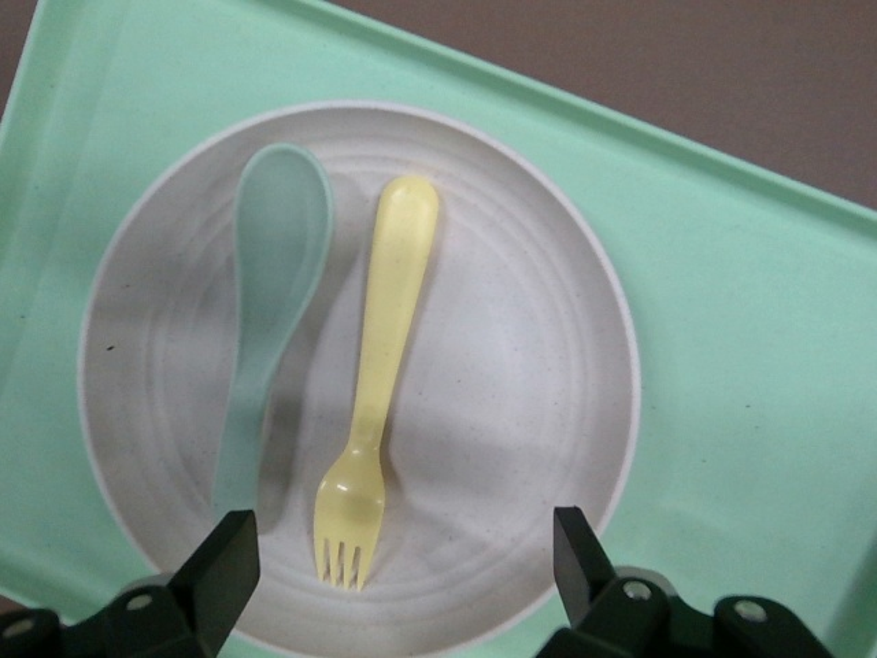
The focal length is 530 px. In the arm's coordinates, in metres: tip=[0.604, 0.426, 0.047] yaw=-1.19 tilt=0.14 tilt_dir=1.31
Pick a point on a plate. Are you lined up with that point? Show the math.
Plate: pixel (515, 411)
Going straight down, the gripper lands at: (426, 478)
Gap right in the picture: about 0.035 m
Gap up in the picture: about 0.027 m
Picture right, in the arm's axes = (cos(yaw), sin(yaw)) = (cos(-1.19), sin(-1.19)) = (0.372, -0.928)
Picture up, in the arm's axes = (-sin(yaw), cos(yaw)) = (0.928, 0.372)
Move = gap right * picture right + gap up * picture up = 0.035 * (0.372, -0.928) + 0.027 * (0.928, 0.372) = (0.038, -0.022) m
Target = tip + move = (0.604, 0.426) + (0.038, -0.022) = (0.642, 0.404) m
Length of the move = sqrt(0.038^2 + (-0.022)^2) = 0.044 m
Lined up (within 0.02 m)? 0.044 >= 0.02, so no
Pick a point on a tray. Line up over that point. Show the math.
Tray: pixel (747, 267)
Going straight down, the gripper lands at: (426, 478)
Gap right in the picture: about 0.120 m
Gap up in the picture: about 0.080 m
Picture right, in the arm's axes = (cos(yaw), sin(yaw)) = (cos(-1.19), sin(-1.19)) = (0.372, -0.928)
Picture up, in the arm's axes = (-sin(yaw), cos(yaw)) = (0.928, 0.372)
Move = gap right * picture right + gap up * picture up = 0.120 * (0.372, -0.928) + 0.080 * (0.928, 0.372) = (0.119, -0.082) m
Target = tip + move = (0.604, 0.426) + (0.119, -0.082) = (0.723, 0.344) m
Length of the move = sqrt(0.119^2 + (-0.082)^2) = 0.145 m
Already lined up (within 0.02 m)? 0.145 >= 0.02, so no
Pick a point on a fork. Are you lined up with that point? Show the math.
Fork: pixel (348, 507)
Going straight down, the gripper lands at: (426, 478)
Gap right in the picture: about -0.028 m
Gap up in the picture: about -0.007 m
Picture right, in the arm's axes = (cos(yaw), sin(yaw)) = (cos(-1.19), sin(-1.19)) = (0.372, -0.928)
Picture up, in the arm's axes = (-sin(yaw), cos(yaw)) = (0.928, 0.372)
Move = gap right * picture right + gap up * picture up = -0.028 * (0.372, -0.928) + (-0.007) * (0.928, 0.372) = (-0.017, 0.023) m
Target = tip + move = (0.604, 0.426) + (-0.017, 0.023) = (0.587, 0.449) m
Length of the move = sqrt((-0.017)^2 + 0.023^2) = 0.029 m
Lined up (within 0.02 m)? 0.029 >= 0.02, so no
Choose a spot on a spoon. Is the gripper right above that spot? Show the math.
Spoon: pixel (284, 220)
Going straight down, the gripper lands at: (426, 478)
Gap right in the picture: about -0.046 m
Gap up in the picture: about 0.098 m
Picture right, in the arm's axes = (cos(yaw), sin(yaw)) = (cos(-1.19), sin(-1.19)) = (0.372, -0.928)
Picture up, in the arm's axes = (-sin(yaw), cos(yaw)) = (0.928, 0.372)
Move = gap right * picture right + gap up * picture up = -0.046 * (0.372, -0.928) + 0.098 * (0.928, 0.372) = (0.074, 0.079) m
Target = tip + move = (0.604, 0.426) + (0.074, 0.079) = (0.678, 0.505) m
Length of the move = sqrt(0.074^2 + 0.079^2) = 0.108 m
Lined up (within 0.02 m)? 0.108 >= 0.02, so no
